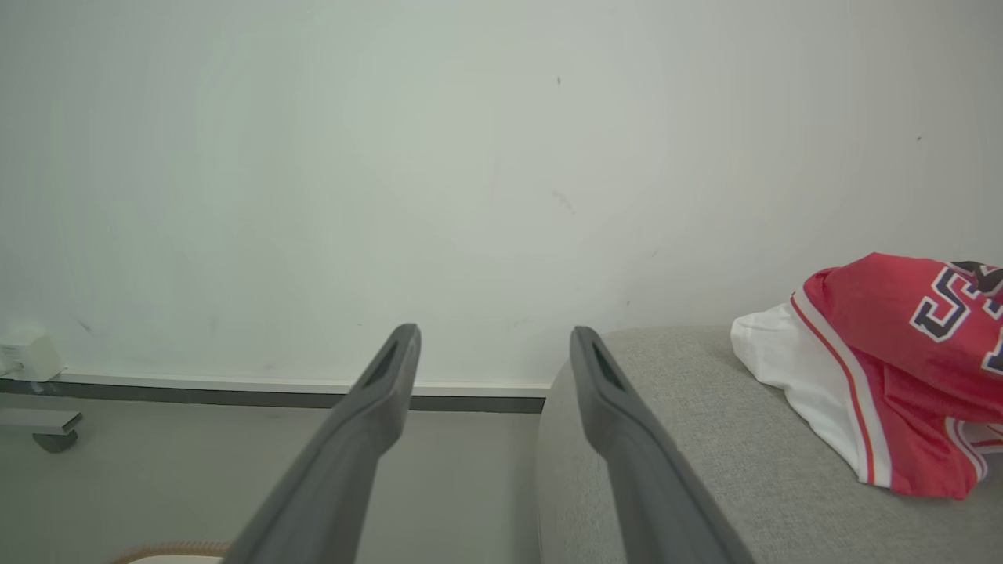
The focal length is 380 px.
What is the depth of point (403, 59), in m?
0.499
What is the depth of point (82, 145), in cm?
54.5
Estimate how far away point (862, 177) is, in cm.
54.8
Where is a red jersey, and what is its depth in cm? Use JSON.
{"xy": [886, 352], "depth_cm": 22.4}
